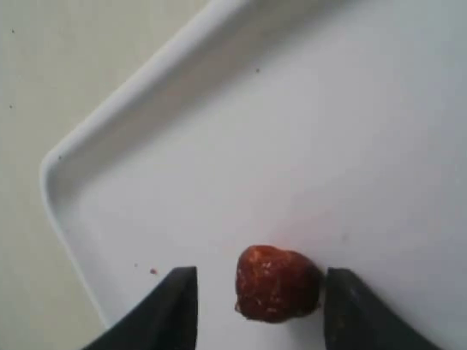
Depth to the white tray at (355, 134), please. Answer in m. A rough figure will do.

0.11 m.

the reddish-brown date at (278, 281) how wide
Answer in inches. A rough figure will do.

1 in.

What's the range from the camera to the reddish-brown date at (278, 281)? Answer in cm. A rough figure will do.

12 cm.

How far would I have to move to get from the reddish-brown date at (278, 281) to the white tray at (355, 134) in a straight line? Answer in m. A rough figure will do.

0.04 m.

